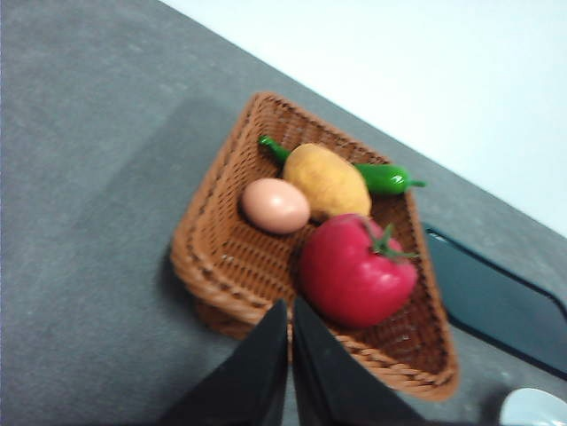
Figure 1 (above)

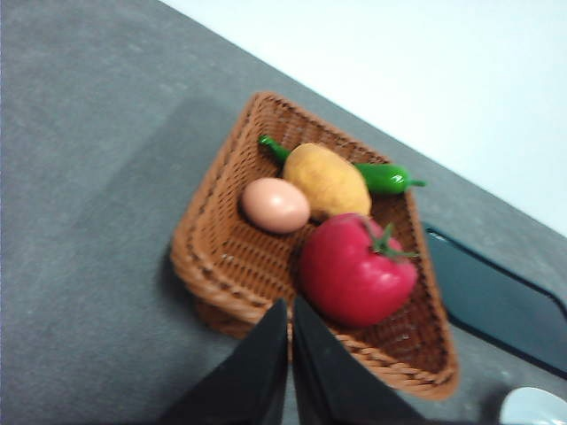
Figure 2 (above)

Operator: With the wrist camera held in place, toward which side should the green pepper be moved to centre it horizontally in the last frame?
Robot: left
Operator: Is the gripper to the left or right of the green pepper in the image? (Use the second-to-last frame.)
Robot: left
